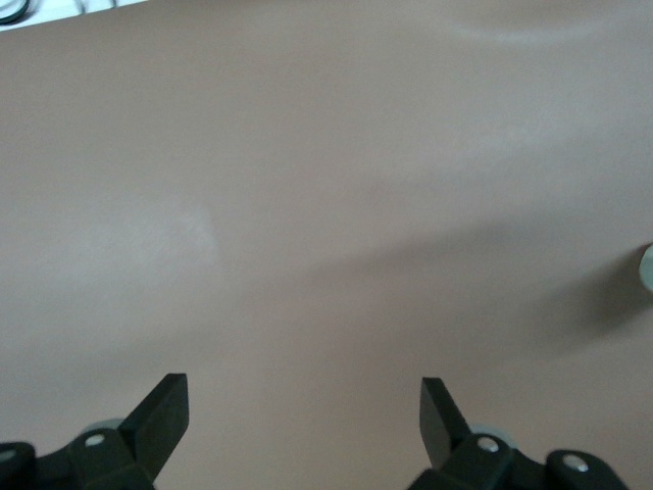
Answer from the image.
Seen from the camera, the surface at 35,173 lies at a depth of 43 centimeters.
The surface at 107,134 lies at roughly 43 centimeters from the camera.
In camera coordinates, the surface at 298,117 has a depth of 44 centimeters.
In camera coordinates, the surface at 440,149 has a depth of 45 centimeters.
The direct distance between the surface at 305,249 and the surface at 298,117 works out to 15 centimeters.
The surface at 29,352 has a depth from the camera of 44 centimeters.
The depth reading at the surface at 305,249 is 45 centimeters.
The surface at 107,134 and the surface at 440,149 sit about 37 centimeters from each other.
